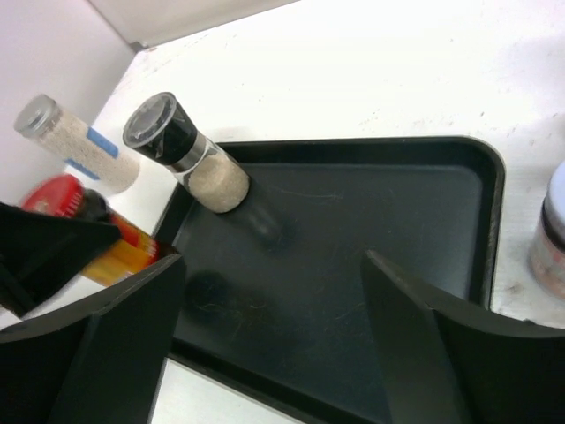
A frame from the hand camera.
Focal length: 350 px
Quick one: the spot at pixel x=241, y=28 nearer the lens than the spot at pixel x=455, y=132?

no

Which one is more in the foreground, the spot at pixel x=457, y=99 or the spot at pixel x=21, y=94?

the spot at pixel x=457, y=99

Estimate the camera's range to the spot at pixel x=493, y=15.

35.7 centimeters

